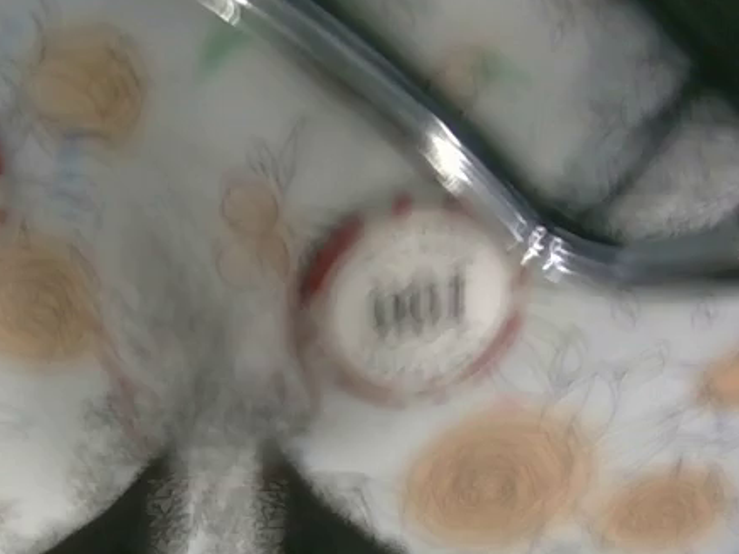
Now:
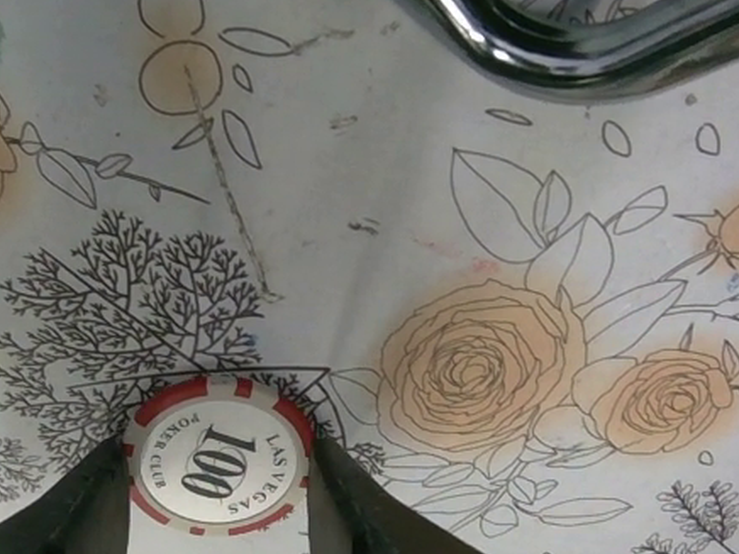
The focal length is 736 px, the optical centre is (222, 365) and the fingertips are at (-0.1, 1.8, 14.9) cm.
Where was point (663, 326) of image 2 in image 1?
[658, 454]
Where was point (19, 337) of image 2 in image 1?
[94, 446]
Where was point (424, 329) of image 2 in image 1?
[452, 450]
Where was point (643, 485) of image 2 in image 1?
out of view
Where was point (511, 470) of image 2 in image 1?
out of view
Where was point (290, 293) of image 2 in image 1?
[338, 417]
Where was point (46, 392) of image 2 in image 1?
[113, 490]
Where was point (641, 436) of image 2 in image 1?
[635, 540]
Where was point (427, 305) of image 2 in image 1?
[457, 430]
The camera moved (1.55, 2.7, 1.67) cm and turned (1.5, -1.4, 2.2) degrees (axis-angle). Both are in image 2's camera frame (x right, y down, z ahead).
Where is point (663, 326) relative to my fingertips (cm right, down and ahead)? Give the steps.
Same point in image 1: (658, 454)
Lens distortion: small
Corrected for the turn = (658, 454) rotated by (-1.5, 1.4, -2.2) degrees = (688, 458)
Shift in y = 458 - 326 = 132 px
Pixels from centre = 458 - 365 = 93 px
Depth = (focal length * move down - pixels from centre * move ahead) / shift = (736 * 2.7 - 93 * 1.67) / 132 = (1987.2 - 155.31) / 132 = 1831.89 / 132 = 13.9 cm
Right of the camera = (x - centre x) * depth / focal length = (663 - 222) * 13.9 / 736 = 8.3 cm
Down from the camera = (y - centre y) * depth / focal length = (326 - 365) * 13.9 / 736 = -0.7 cm
Offset = (right, down, depth) - fingertips = (8.3, -0.7, 13.9) - (-0.1, 1.8, 14.9) = (8.4, -2.5, -1.0) cm
Would closing now pinch that exact spot? no
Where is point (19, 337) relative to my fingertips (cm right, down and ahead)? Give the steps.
Same point in image 1: (94, 446)
Lens distortion: small
Corrected for the turn = (94, 446) rotated by (-1.5, 1.4, -2.2) degrees = (116, 470)
Shift in y = 470 - 337 = 133 px
Pixels from centre = 470 - 365 = 105 px
Depth = (focal length * move down - pixels from centre * move ahead) / shift = (736 * 2.7 - 105 * 1.67) / 133 = (1987.2 - 175.35) / 133 = 1811.85 / 133 = 13.6 cm
Right of the camera = (x - centre x) * depth / focal length = (19 - 222) * 13.6 / 736 = -3.8 cm
Down from the camera = (y - centre y) * depth / focal length = (337 - 365) * 13.6 / 736 = -0.5 cm
Offset = (right, down, depth) - fingertips = (-3.8, -0.5, 13.6) - (-0.1, 1.8, 14.9) = (-3.7, -2.3, -1.3) cm
Would closing now pinch that exact spot? no
